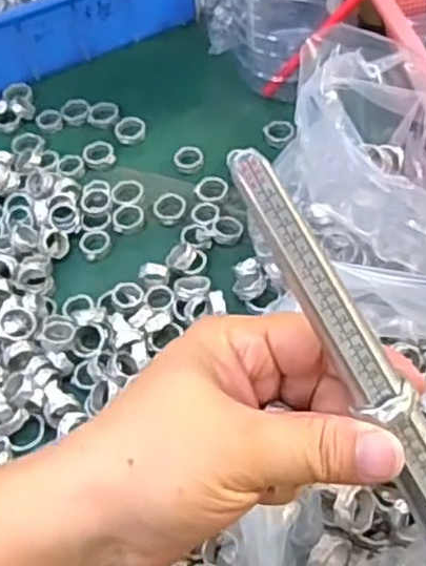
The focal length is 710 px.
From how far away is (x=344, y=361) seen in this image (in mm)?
221

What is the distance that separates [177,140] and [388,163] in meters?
0.19

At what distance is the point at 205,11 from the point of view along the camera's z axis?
622mm

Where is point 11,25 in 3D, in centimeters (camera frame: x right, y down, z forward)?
(-15.7, -20.2, 56.0)

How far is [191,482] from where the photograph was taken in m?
0.21

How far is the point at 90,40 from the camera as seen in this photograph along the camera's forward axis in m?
0.61

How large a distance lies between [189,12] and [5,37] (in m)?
0.17

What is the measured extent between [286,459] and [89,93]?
0.44 metres

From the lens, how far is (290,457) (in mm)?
219

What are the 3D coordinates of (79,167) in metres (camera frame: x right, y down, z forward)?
(-0.100, -0.087, 0.537)

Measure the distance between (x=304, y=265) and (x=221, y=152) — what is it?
1.092 ft

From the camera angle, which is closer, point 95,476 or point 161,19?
point 95,476

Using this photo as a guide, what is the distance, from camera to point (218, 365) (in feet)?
0.77

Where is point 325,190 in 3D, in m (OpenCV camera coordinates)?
(0.067, -0.055, 0.417)

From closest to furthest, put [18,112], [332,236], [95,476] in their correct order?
[95,476] < [332,236] < [18,112]

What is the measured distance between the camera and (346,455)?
219 mm

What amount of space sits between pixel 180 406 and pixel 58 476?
4.4cm

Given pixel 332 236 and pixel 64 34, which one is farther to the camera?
pixel 64 34

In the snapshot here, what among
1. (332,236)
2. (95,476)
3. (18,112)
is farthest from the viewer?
(18,112)

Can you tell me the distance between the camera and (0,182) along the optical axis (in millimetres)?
524

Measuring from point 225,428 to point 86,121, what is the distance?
0.40 metres

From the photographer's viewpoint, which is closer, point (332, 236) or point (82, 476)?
point (82, 476)

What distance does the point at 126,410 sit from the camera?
0.747 ft
